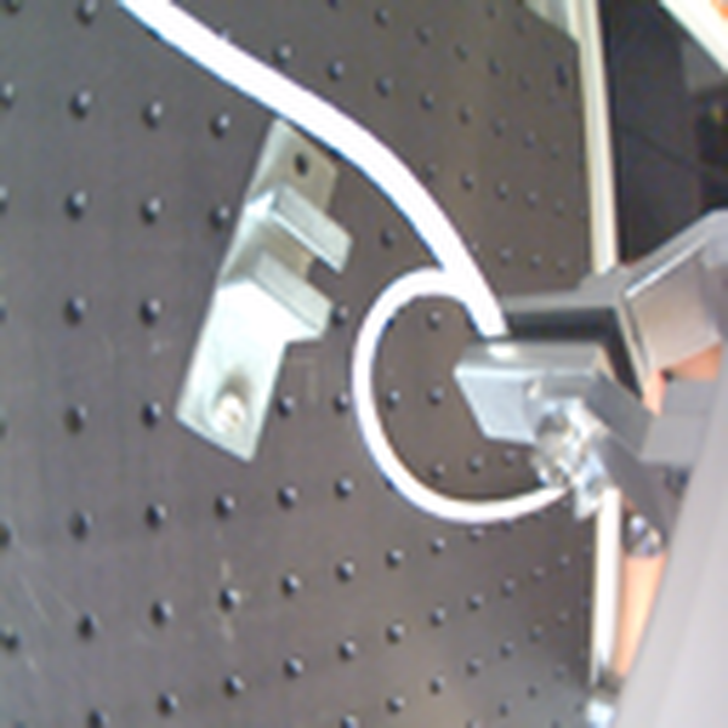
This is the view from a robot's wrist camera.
Q1. i need the depth for point (25, 156)
Give it in mm.
A1. 161

Q2. how far apart the fixture seen at (253, 298) and point (25, 156)
Give it in mm.
A2. 80

Q3. Give the depth of point (25, 321) relative to the camera. Give it in mm.
A3. 161

Q4. How far into the scene is the fixture seen at (253, 298), counting from the camera, in mm?
A4. 187

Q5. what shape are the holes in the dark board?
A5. round

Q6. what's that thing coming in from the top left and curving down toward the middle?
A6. a thick white cable

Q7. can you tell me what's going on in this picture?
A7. a gripper is near a white cable that curves and loops in front of a dark board full of holes, with a silvery metal bracket on the board.

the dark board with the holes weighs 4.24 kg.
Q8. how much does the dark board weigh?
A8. 4.24 kg

